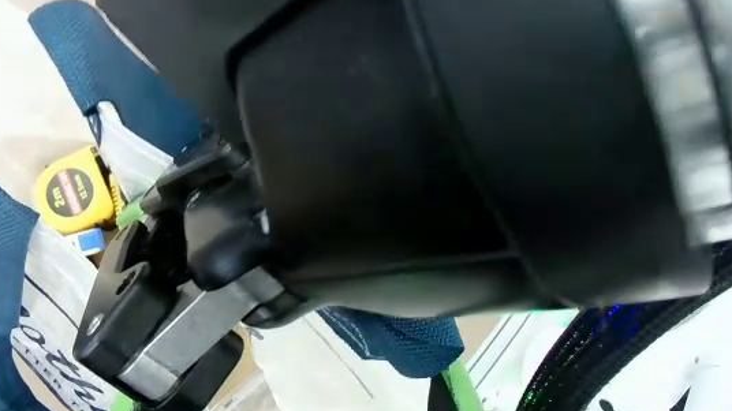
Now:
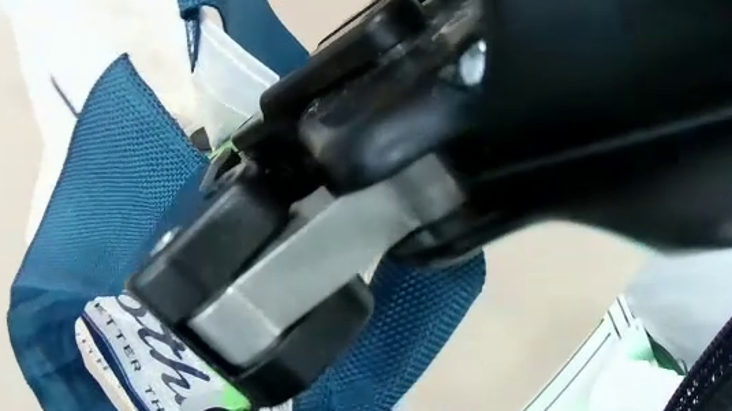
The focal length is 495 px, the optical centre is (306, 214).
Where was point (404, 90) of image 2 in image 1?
[234, 219]
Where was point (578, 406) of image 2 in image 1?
[512, 375]
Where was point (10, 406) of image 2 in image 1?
out of view
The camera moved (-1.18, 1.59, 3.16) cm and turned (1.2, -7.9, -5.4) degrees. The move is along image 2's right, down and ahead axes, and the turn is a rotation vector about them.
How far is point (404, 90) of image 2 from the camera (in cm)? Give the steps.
Match in image 1: (234, 219)
Lens distortion: small
Corrected for the turn = (234, 219) rotated by (-1.2, 7.9, 5.4) degrees = (302, 226)
Parallax in y = 226 - 90 = 136 px
Pixels from centre = 226 - 214 = 12 px
Depth = (focal length * move down - pixels from centre * move ahead) / parallax = (495 * 1.59 - 12 * 3.16) / 136 = (787.05 - 37.92) / 136 = 749.13 / 136 = 5.5 cm
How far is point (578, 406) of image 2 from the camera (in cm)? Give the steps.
Match in image 1: (512, 375)
Lens distortion: too large to triangulate
Estimated depth ~ 61.9 cm
